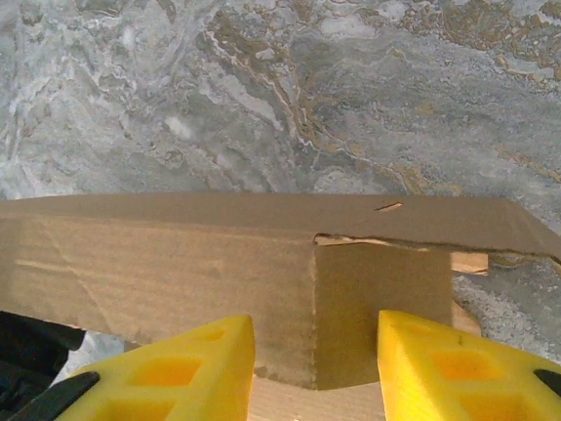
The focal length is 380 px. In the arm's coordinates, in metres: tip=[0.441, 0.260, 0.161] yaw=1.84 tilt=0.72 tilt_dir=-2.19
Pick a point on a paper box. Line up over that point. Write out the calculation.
Paper box: pixel (315, 304)
Going straight down, the gripper lands at: (315, 331)
Offset right in the picture ≈ 0.001 m
Offset up in the picture ≈ 0.007 m
Picture right, in the arm's axes = (cos(yaw), sin(yaw)) = (cos(1.84), sin(1.84)) = (-0.266, 0.964)
Picture up, in the arm's axes = (-sin(yaw), cos(yaw)) = (-0.964, -0.266)
Move = offset right × picture right + offset up × picture up = 0.001 × (-0.266, 0.964) + 0.007 × (-0.964, -0.266) = (-0.007, -0.001) m
New position = tip + move = (0.441, 0.260) + (-0.007, -0.001) = (0.434, 0.259) m
Distance to move = √((-0.007)² + (-0.001)²) = 0.007 m
Lined up to begin with (within 0.02 m)? 0.007 < 0.02, so yes
